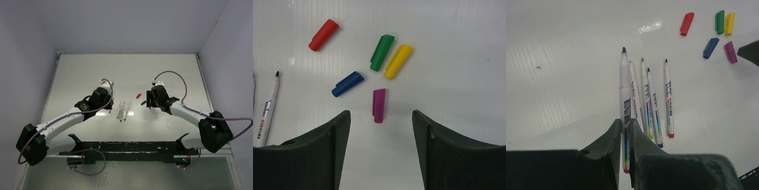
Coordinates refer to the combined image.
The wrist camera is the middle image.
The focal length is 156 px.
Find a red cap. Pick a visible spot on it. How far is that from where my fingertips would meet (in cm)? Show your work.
Where the fingertips would meet: pixel (380, 113), depth: about 15.0 cm
Red cap: pixel (323, 34), depth: about 17.2 cm
Ahead = object depth - fingertip depth = 17.2 - 15.0 = 2.2 cm
Right of the fingertips: about -6.4 cm
Down from the fingertips: about -8.5 cm
Straight-line distance = sqrt(ahead^2 + right^2 + down^2) = sqrt(2.2^2 + (-6.4)^2 + (-8.5)^2) = 10.9 cm
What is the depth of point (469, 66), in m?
0.17
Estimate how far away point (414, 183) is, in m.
0.20
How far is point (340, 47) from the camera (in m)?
0.18
